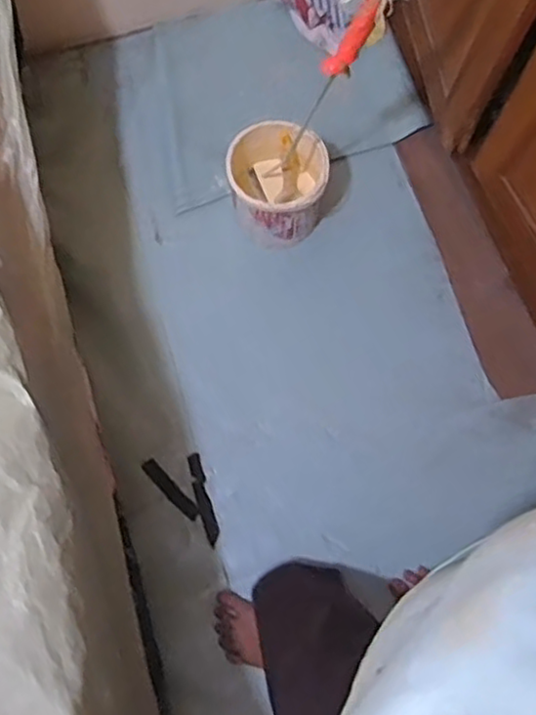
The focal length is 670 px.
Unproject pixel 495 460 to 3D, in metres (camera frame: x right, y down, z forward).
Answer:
(0.430, 0.194, 1.274)

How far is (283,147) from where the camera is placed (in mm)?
1308

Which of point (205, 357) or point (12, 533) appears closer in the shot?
point (12, 533)

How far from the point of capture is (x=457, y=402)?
130.0 cm

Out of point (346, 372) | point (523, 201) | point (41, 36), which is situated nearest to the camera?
point (523, 201)

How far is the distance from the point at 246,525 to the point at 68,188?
2.566 feet

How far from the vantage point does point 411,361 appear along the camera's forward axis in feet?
4.368

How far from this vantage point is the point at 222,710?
1.128m

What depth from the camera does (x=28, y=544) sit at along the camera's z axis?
715 mm

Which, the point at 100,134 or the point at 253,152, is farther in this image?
the point at 100,134

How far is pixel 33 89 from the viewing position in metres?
1.451

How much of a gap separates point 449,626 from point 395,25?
148.2 centimetres

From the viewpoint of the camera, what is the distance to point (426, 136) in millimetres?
1459

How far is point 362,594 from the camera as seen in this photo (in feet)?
4.013

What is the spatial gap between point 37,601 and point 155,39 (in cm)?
132.9

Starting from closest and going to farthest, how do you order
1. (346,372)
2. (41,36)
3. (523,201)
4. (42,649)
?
1. (42,649)
2. (523,201)
3. (346,372)
4. (41,36)

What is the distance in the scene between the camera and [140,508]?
49.72 inches

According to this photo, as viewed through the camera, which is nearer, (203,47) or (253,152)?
(253,152)

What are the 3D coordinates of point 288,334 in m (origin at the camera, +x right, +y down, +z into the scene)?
(0.042, -0.047, 1.365)

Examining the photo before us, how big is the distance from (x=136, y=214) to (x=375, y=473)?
0.724 m

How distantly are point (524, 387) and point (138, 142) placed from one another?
0.968 meters

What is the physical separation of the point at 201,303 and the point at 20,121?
502 millimetres

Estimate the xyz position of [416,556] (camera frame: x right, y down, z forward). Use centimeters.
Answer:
(27.1, 36.2, 123.9)
